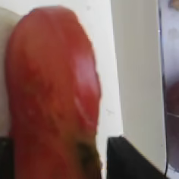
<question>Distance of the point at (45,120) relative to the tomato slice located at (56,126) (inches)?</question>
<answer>Around 0.2in.</answer>
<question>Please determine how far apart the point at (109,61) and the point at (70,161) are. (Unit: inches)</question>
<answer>Around 3.9in.</answer>
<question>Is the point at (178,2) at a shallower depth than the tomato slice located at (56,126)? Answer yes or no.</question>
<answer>No.</answer>
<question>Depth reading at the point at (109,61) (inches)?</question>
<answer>Around 8.1in.</answer>
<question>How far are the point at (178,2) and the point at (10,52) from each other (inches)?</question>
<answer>Around 4.3in.</answer>
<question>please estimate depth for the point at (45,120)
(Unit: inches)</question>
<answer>Around 4.7in.</answer>
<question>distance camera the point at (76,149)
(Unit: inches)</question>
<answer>Around 4.5in.</answer>
